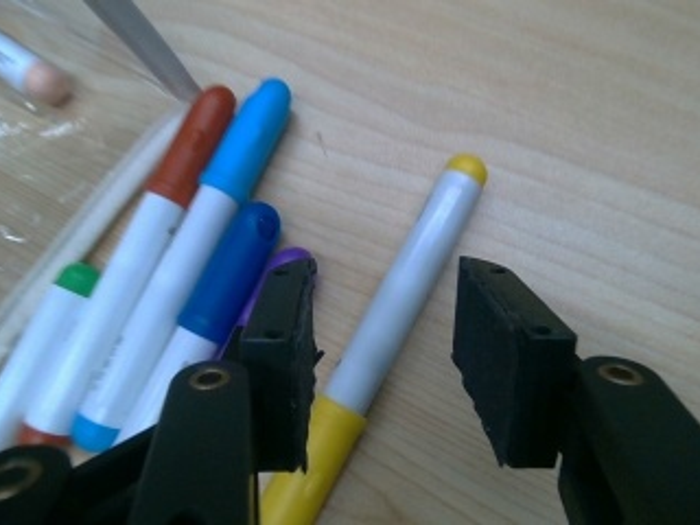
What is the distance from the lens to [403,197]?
16.7 cm

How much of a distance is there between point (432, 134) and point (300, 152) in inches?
1.90

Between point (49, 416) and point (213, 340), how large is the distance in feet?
0.18

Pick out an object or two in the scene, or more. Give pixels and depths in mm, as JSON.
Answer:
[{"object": "yellow-capped marker", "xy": [407, 272], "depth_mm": 150}, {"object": "wooden table", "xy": [650, 132], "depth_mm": 166}]

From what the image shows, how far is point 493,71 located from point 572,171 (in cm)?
4.8

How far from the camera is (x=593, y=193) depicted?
0.532 ft

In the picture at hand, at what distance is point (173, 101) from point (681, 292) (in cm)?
18.9

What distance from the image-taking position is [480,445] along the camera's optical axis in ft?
0.47

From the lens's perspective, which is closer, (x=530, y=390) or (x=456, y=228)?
(x=530, y=390)

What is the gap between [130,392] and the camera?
5.63 inches

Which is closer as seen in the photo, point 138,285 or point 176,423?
point 176,423

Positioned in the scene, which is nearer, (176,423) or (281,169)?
(176,423)

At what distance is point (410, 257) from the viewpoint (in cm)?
15.1

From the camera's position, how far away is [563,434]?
0.07 meters

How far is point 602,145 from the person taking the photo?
0.17m

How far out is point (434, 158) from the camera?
0.558 ft

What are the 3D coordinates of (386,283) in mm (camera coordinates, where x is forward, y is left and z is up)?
(152, -11, -7)

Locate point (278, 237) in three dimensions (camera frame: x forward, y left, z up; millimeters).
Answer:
(166, 25, 9)
